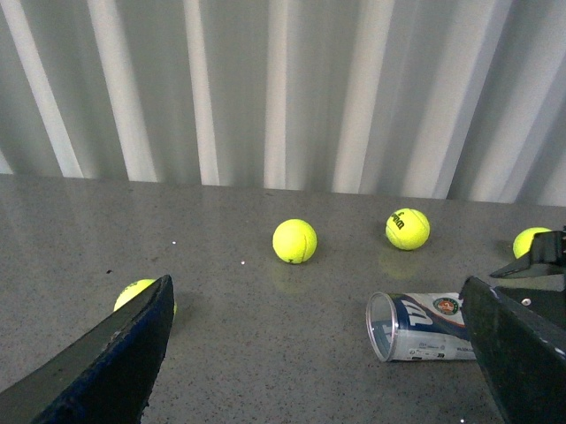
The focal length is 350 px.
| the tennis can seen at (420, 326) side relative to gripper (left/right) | right |
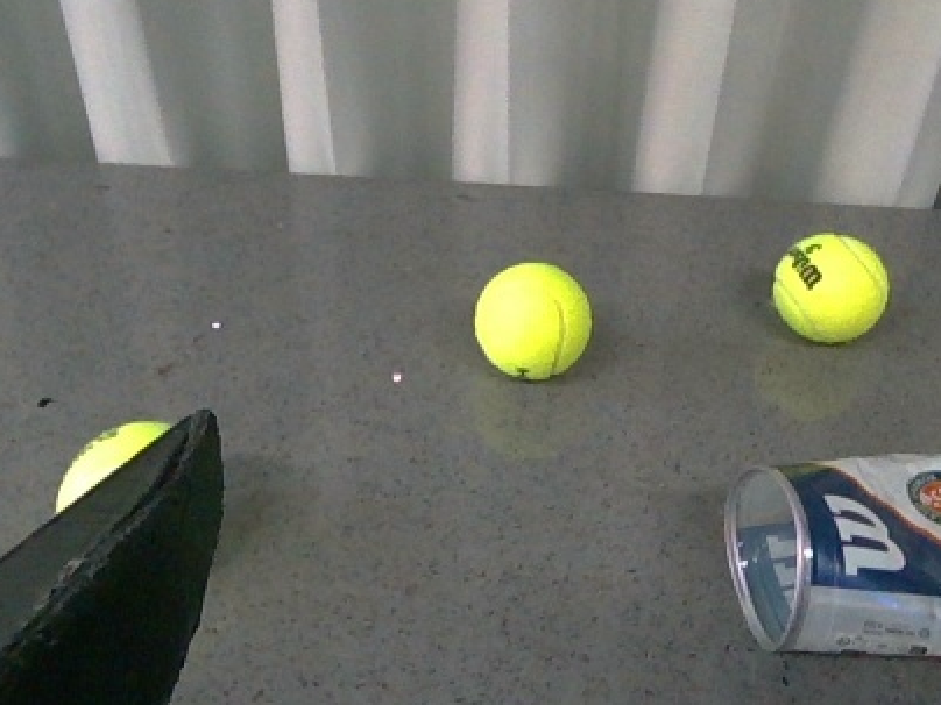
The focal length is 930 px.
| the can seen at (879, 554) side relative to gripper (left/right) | right |
